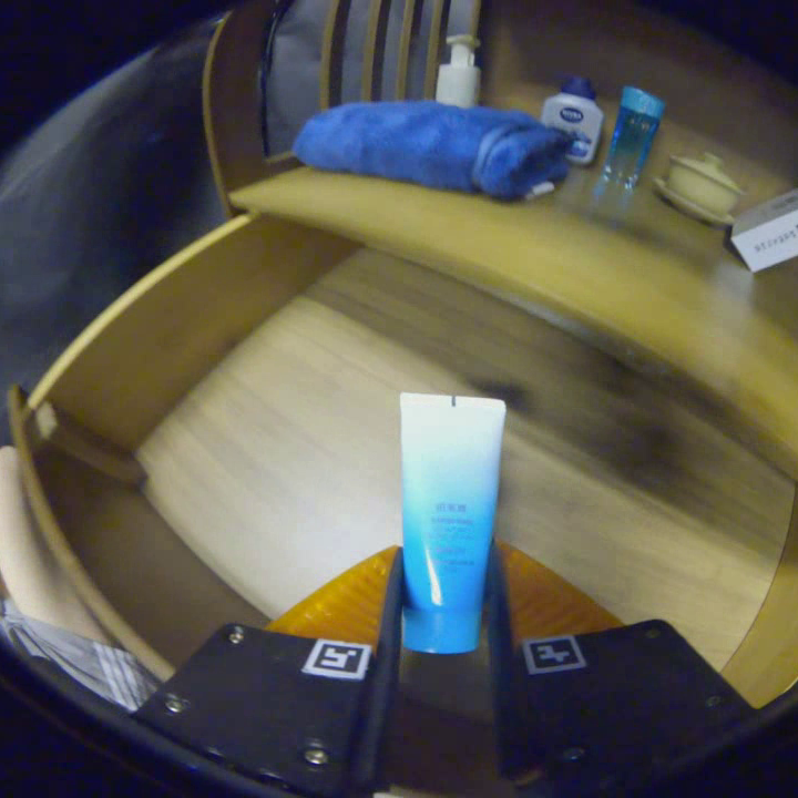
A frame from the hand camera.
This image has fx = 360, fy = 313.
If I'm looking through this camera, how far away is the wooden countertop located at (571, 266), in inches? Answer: 5.2 in from the camera.
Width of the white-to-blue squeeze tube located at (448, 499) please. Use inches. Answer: Maybe 1.3 in.
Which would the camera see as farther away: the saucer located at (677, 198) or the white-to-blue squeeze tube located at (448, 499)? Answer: That would be the saucer.
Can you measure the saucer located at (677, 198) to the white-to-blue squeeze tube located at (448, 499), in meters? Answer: Best guess: 0.318 m.
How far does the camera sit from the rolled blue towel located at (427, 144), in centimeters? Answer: It's roughly 13.2 cm from the lens.
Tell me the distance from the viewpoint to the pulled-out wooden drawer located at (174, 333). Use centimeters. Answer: That's 18.6 cm.
